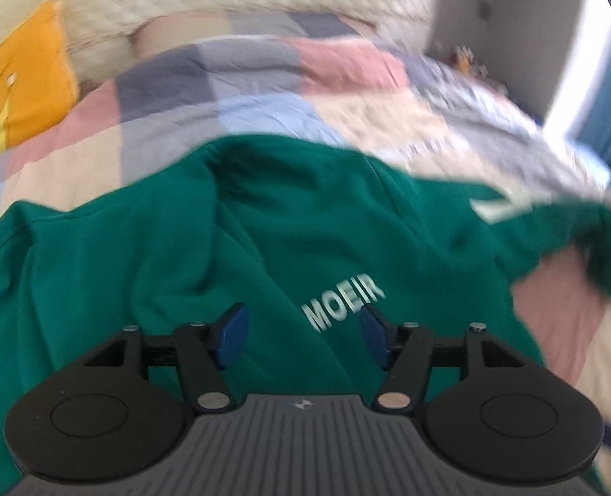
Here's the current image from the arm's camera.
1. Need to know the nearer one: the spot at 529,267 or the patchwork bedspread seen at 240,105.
The spot at 529,267.
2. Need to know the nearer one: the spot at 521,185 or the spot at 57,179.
The spot at 57,179.
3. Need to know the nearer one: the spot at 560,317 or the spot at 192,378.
The spot at 192,378.
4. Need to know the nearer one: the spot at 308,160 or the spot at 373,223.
The spot at 373,223.
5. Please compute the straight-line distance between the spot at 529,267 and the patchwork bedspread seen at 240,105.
19.3 inches.
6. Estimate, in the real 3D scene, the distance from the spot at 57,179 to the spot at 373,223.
17.2 inches.
